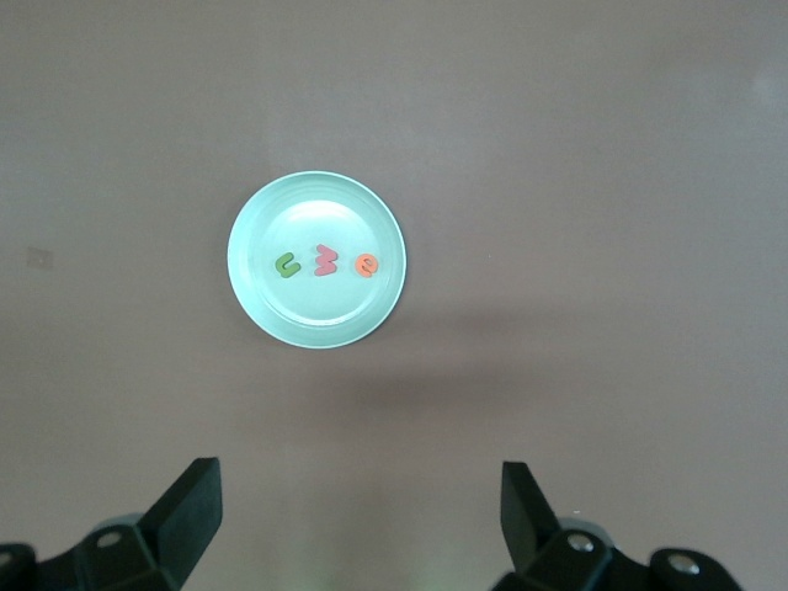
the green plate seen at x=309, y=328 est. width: 8 inches
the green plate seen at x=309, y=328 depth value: 22 inches
